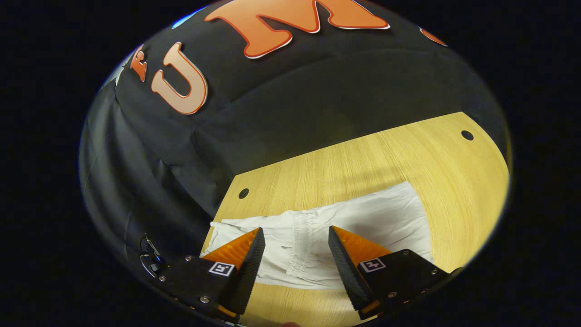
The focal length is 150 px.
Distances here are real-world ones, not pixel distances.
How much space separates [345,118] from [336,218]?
30.4 centimetres

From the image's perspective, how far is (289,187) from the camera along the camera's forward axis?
0.447 m

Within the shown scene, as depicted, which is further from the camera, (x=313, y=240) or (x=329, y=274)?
(x=313, y=240)

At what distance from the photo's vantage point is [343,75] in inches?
10.50

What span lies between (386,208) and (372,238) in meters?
0.068

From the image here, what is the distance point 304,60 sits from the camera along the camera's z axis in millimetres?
249

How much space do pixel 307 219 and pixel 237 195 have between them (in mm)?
395

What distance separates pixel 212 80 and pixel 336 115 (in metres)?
0.376

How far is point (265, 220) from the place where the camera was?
13.64 inches

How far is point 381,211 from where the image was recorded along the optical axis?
219 mm

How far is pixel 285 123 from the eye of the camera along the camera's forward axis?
42.5 cm

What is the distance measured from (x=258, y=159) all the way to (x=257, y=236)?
0.485 meters

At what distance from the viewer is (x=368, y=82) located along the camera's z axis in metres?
0.268

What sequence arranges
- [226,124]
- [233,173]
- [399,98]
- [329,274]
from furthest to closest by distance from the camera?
[233,173] > [226,124] > [399,98] > [329,274]

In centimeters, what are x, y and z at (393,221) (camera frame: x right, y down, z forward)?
(17.8, 10.8, 19.1)

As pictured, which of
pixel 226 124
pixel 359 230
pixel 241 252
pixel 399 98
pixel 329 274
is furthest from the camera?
pixel 226 124

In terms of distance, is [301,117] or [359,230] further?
[301,117]

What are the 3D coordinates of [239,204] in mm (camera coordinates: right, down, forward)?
(-199, 163, 517)

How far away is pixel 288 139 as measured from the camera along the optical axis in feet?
1.576

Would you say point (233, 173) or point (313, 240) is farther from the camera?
point (233, 173)

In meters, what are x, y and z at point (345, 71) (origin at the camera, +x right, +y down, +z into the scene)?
(0.128, -0.255, 0.258)

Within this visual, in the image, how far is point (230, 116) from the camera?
414mm

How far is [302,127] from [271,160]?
217mm
